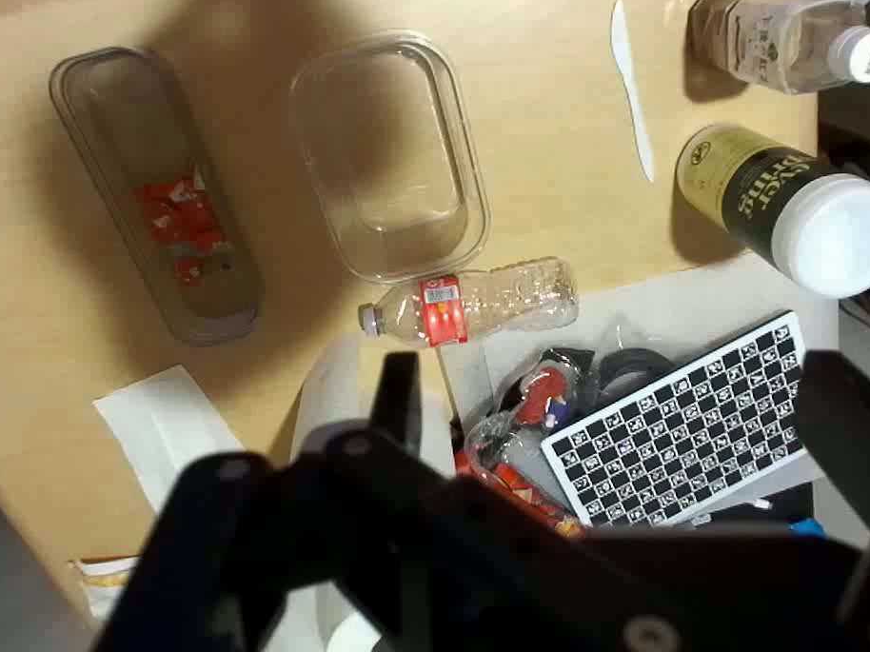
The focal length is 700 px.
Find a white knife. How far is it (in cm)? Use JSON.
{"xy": [633, 90], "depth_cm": 62.5}
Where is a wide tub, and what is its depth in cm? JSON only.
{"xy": [393, 157], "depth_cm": 62.2}
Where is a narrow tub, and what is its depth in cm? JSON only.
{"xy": [118, 125], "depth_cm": 58.1}
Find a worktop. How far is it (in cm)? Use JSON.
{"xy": [537, 128], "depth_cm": 62.8}
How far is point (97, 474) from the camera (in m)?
0.730
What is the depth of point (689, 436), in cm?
75.8
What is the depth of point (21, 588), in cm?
126.7
